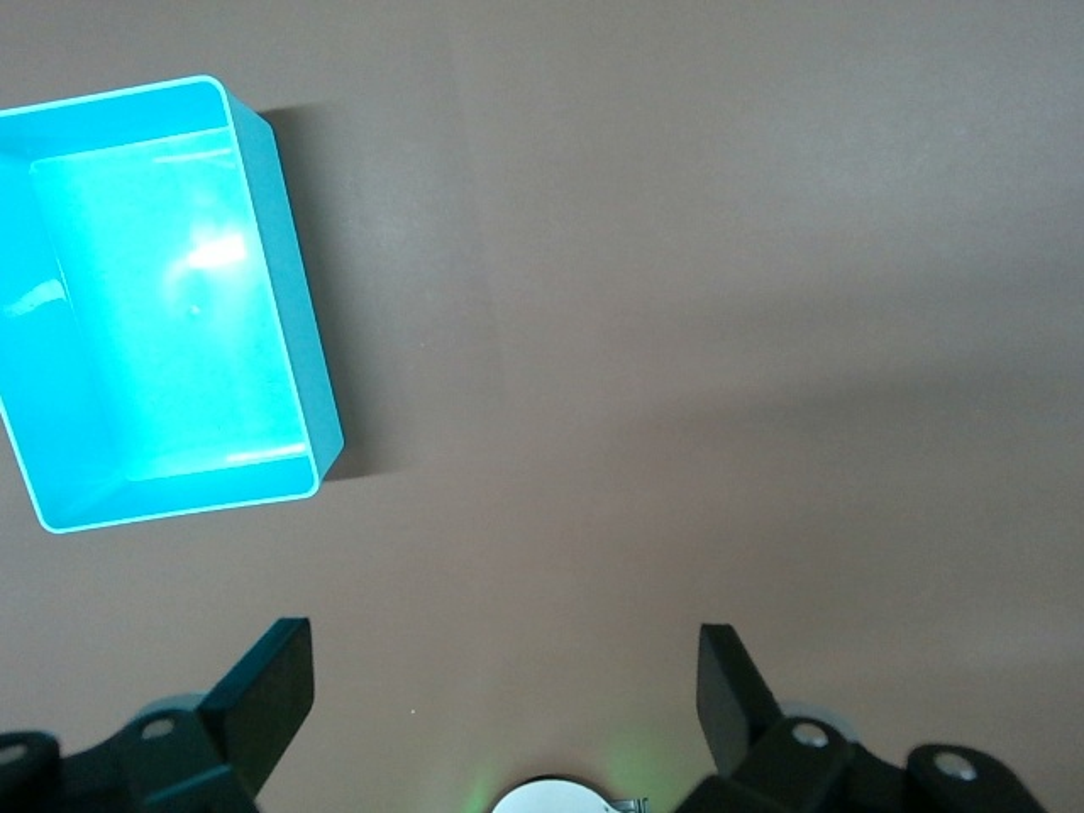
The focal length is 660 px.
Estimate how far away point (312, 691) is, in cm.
15.3
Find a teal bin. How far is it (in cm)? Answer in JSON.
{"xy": [166, 388], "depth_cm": 61.8}
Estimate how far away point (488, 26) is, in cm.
53.8
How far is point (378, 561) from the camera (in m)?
0.66
